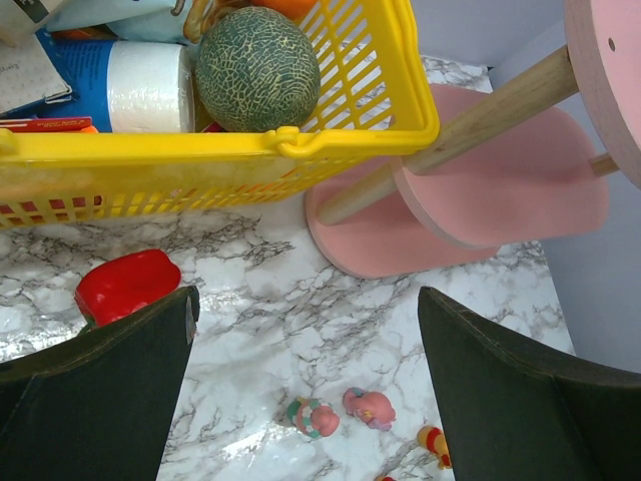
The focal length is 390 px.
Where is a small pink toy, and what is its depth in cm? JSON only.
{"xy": [373, 408], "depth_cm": 44.5}
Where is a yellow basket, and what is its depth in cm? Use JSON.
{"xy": [58, 177], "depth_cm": 24.3}
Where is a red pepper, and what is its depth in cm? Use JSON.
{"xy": [130, 283], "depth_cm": 34.4}
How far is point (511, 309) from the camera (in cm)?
69.3
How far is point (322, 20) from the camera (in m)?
0.411
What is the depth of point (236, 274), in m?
0.458
